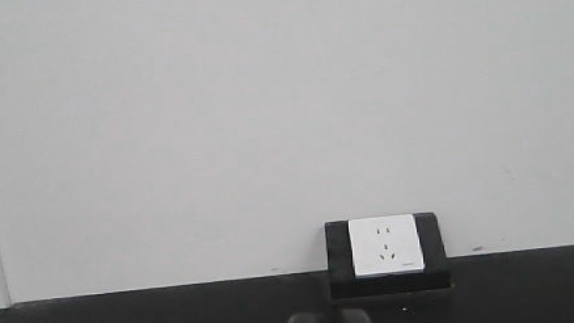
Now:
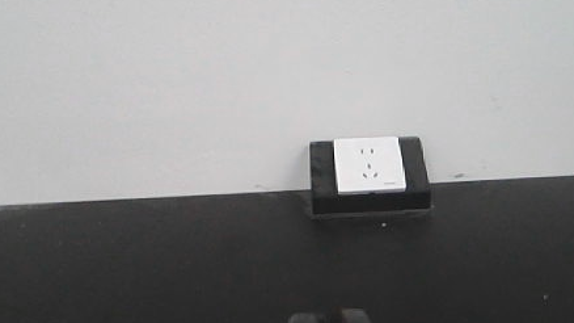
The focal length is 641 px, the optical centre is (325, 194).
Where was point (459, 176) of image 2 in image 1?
[477, 249]
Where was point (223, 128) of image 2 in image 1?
[237, 213]
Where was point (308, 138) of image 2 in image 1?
[323, 220]
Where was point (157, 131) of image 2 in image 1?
[173, 221]
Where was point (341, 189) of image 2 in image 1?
[358, 273]
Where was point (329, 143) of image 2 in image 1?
[344, 224]
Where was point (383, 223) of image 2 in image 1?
[403, 307]
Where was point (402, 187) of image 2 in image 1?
[421, 267]
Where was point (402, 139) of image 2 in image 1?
[418, 216]
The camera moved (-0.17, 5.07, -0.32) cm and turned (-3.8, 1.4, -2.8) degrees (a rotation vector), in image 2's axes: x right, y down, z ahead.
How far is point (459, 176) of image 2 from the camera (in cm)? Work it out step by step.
In image 1: (477, 249)
Lens distortion: small
Corrected for the turn = (477, 249) rotated by (3.8, -1.4, 2.8) degrees = (458, 213)
Disparity in y = 213 - 176 = 37 px
Pixels from centre = 213 - 194 = 19 px
Depth = (focal length * move down - pixels from centre * move ahead) / disparity = (641 * 5.07 - 19 * (-0.32)) / 37 = (3249.87 - (-6.08)) / 37 = 3255.95 / 37 = 88.0 cm
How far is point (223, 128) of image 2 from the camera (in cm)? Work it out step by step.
In image 1: (237, 213)
Lens distortion: small
Corrected for the turn = (237, 213) rotated by (3.8, -1.4, 2.8) degrees = (221, 166)
Disparity in y = 166 - 128 = 38 px
Pixels from centre = 166 - 194 = -28 px
Depth = (focal length * move down - pixels from centre * move ahead) / disparity = (641 * 5.07 - (-28) * (-0.32)) / 38 = (3249.87 - 8.96) / 38 = 3240.91 / 38 = 85.3 cm
